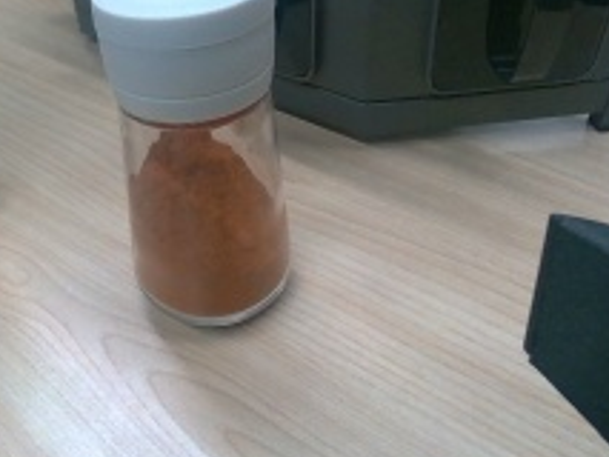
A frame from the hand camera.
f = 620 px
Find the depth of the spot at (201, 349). about 0.257 m
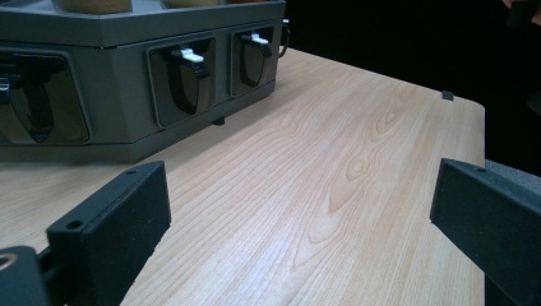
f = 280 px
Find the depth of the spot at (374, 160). about 0.343 m
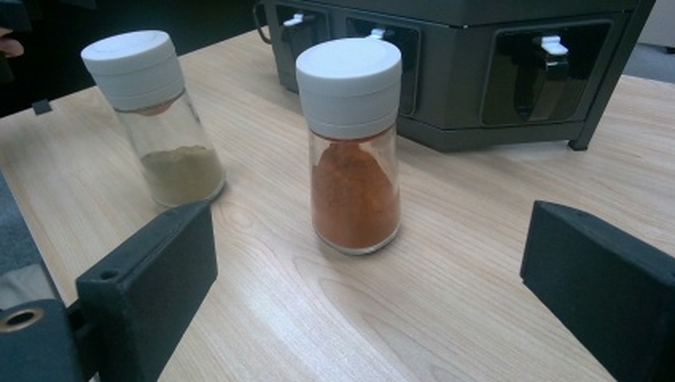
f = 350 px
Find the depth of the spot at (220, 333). about 0.226 m
